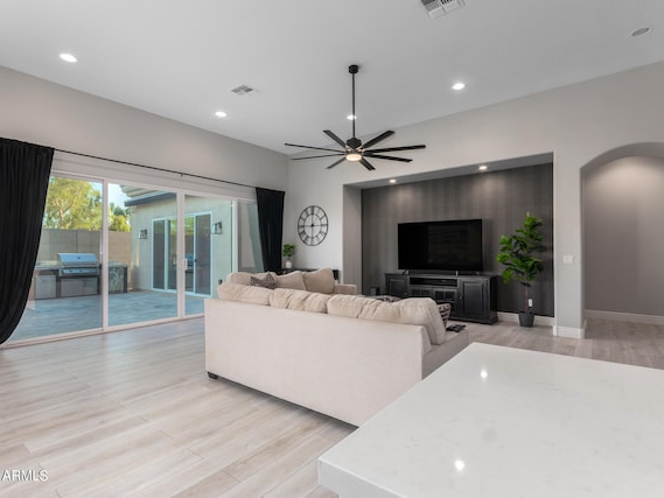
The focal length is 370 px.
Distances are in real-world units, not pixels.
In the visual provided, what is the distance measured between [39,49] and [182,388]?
391 centimetres

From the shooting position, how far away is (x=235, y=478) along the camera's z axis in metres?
1.97

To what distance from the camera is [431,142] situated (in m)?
5.96

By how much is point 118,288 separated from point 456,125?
18.8ft

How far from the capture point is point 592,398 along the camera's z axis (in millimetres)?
731

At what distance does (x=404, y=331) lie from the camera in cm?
220

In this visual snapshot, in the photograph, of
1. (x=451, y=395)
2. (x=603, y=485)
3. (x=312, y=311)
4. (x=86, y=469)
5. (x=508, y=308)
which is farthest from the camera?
(x=508, y=308)

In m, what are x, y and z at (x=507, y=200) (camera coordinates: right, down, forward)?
(2.86, -0.80, 5.93)

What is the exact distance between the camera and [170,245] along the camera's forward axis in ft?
20.5

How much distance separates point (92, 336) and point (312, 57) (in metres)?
4.62

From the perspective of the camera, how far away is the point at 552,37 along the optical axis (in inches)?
146

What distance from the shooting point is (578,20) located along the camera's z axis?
3.43 meters

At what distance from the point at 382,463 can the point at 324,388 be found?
2164 mm

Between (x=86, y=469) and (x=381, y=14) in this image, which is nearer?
(x=86, y=469)

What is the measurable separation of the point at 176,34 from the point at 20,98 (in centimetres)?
241

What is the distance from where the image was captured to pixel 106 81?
15.4 feet

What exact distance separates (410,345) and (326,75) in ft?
11.8

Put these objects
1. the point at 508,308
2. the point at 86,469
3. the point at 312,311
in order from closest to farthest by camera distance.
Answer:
the point at 86,469
the point at 312,311
the point at 508,308

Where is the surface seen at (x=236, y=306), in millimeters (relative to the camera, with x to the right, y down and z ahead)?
(-827, 496, 3200)

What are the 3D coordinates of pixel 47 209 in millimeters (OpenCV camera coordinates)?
(-3642, -507, 4782)

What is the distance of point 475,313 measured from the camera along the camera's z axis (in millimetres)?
5750

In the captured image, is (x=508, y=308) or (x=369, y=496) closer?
(x=369, y=496)

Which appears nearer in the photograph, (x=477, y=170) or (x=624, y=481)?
(x=624, y=481)
